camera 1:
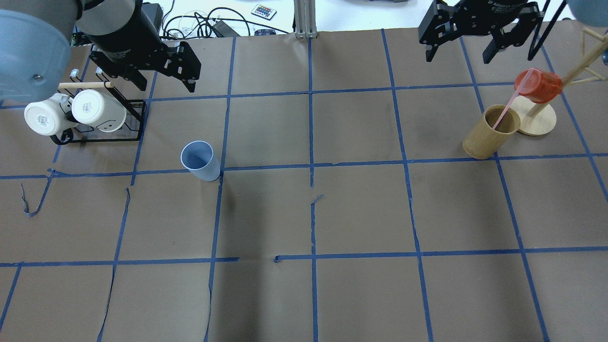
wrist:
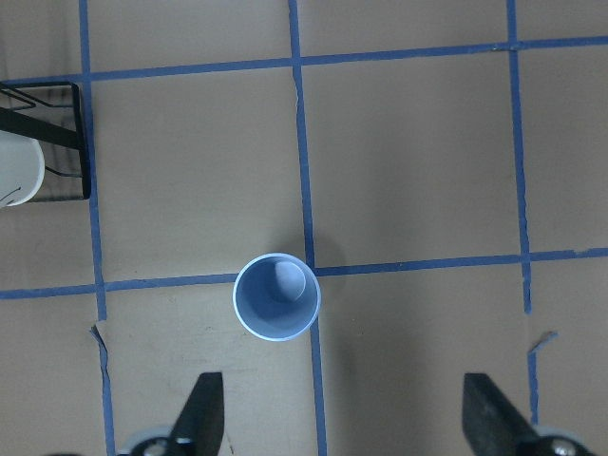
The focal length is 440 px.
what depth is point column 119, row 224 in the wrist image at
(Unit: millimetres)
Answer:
501
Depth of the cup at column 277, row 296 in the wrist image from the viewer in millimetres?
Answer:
498
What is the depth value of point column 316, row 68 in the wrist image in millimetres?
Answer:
496
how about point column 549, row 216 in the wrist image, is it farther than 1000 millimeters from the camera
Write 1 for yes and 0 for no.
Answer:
0
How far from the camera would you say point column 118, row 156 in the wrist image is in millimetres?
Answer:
500
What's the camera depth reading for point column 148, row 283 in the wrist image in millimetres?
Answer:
501
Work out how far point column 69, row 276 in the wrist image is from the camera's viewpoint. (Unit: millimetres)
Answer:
501
